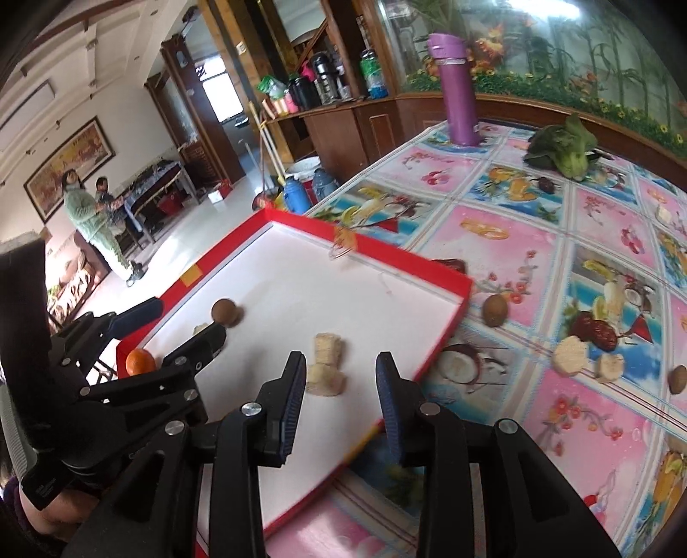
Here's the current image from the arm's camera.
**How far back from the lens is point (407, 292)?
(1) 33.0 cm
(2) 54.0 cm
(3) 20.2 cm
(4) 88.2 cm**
3

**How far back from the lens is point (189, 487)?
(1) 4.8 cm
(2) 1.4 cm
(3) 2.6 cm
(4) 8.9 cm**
1

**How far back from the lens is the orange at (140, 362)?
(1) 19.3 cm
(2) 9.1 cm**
1

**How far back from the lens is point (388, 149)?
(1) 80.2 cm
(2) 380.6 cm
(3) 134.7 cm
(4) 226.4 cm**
3

